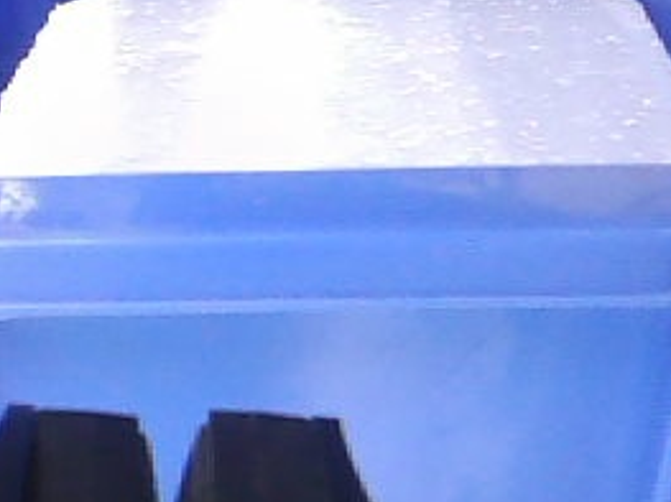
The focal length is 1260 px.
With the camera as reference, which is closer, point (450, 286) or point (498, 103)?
point (450, 286)

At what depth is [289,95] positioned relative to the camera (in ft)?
1.475

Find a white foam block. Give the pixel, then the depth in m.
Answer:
(338, 75), 0.465 m

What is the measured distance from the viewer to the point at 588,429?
257 mm

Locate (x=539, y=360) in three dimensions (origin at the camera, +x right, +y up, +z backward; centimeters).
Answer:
(3.7, -2.0, -24.5)

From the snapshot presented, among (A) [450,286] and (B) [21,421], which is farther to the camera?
(A) [450,286]

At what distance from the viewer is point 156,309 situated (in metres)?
0.208

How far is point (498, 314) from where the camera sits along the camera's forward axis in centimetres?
23.8

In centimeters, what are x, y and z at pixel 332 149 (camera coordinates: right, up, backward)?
(-0.1, 3.3, -41.3)

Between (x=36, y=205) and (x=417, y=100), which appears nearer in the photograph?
(x=36, y=205)

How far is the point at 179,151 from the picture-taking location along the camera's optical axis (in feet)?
1.352

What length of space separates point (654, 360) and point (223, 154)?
19.4 centimetres

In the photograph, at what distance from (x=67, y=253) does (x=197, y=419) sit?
0.196 ft

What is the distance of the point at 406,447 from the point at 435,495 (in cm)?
1.5

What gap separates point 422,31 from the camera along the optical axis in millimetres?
500

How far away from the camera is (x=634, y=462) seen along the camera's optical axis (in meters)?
0.263

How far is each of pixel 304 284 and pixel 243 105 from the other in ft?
0.800

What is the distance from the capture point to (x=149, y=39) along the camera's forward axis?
1.628 feet

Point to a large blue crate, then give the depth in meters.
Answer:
(184, 253), 0.202 meters
